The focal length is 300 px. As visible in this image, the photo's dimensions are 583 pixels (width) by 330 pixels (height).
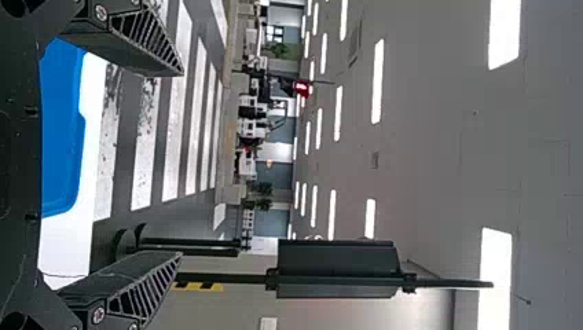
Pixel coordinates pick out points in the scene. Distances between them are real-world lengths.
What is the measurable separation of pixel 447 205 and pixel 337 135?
4214 millimetres

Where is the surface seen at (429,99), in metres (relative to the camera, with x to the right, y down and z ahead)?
(1.416, -0.660, 3.046)

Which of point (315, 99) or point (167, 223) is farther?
point (315, 99)

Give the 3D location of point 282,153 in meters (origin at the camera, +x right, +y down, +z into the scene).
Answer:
(-0.378, -0.424, 12.084)

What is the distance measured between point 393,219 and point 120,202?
2.94m

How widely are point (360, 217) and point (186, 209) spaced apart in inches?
105.74

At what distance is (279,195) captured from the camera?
1194.8 cm

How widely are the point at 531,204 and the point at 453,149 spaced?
895 millimetres

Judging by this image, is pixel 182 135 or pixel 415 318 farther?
pixel 182 135

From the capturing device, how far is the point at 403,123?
3593mm

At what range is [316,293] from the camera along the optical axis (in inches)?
66.85

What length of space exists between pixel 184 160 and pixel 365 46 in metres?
3.67

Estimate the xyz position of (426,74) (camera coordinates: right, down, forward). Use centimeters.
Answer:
(142.4, -93.9, 312.4)

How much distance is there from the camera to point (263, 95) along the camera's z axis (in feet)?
31.27

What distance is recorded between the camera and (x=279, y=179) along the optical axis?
1202.0 cm

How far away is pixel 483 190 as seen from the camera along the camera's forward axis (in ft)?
7.20

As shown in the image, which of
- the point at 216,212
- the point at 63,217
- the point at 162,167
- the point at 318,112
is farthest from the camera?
the point at 318,112

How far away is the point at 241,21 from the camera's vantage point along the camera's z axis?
704.6 centimetres

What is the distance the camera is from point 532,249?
5.723 ft

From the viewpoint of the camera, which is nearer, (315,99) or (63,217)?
(63,217)

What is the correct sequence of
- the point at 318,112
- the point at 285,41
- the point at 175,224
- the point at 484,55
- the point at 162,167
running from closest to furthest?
the point at 484,55 < the point at 162,167 < the point at 175,224 < the point at 318,112 < the point at 285,41

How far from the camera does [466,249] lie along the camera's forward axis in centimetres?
231.3

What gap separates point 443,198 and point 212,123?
415.0cm
